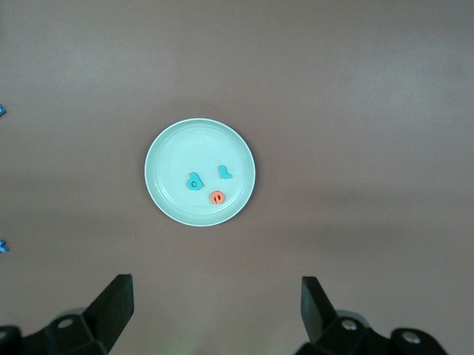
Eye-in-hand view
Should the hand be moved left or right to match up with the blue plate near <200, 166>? Left.
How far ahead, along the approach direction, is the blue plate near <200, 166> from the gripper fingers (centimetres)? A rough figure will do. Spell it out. Thirty-eight centimetres.
